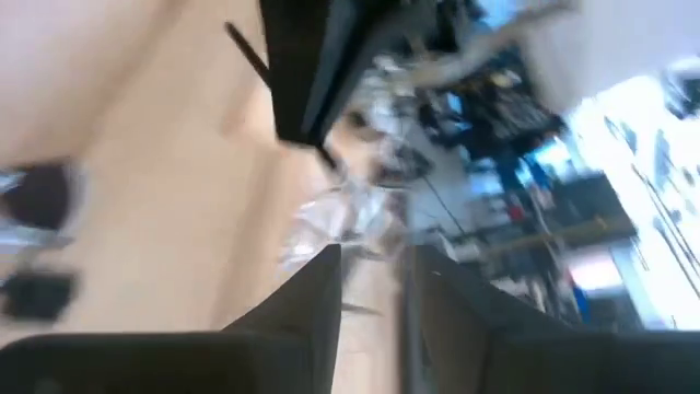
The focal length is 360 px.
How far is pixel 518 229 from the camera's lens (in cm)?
295.6

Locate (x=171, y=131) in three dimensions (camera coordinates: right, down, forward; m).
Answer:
(-0.124, -0.047, 0.248)

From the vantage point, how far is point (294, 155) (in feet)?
1.216

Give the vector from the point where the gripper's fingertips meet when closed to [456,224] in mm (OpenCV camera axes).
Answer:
(1001, 217, 3172)

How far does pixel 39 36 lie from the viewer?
0.632ft

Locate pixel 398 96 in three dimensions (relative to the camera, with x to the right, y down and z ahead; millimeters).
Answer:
(75, -148, 514)

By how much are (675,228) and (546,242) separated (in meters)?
0.782

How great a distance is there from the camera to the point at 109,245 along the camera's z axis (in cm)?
19.3

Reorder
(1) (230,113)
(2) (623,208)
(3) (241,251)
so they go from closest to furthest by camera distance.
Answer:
(3) (241,251) → (1) (230,113) → (2) (623,208)

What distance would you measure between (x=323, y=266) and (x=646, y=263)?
311.3cm

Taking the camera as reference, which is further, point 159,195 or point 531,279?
point 531,279

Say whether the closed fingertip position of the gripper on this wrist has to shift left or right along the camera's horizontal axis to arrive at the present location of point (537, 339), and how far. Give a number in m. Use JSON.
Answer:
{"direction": "right", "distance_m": 0.017}

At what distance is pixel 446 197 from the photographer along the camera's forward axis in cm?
348.6

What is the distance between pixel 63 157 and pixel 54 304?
0.076 m

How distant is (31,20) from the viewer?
19.2 centimetres

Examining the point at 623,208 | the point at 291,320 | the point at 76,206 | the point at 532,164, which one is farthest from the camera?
the point at 532,164

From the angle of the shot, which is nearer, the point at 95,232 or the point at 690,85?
the point at 95,232

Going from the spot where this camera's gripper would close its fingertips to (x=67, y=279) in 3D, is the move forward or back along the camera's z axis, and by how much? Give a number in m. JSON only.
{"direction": "forward", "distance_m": 0.062}

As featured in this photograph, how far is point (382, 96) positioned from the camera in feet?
1.683

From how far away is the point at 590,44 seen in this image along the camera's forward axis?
0.356 m

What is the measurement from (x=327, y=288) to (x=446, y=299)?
1.06 inches

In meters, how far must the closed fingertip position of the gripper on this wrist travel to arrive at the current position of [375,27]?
0.098

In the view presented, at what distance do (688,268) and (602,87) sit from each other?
2.771 metres

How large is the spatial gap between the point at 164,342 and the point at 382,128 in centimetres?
51.3

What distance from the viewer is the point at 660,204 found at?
2480mm

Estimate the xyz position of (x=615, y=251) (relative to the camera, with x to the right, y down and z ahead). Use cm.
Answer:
(191.2, 36.9, 250.6)
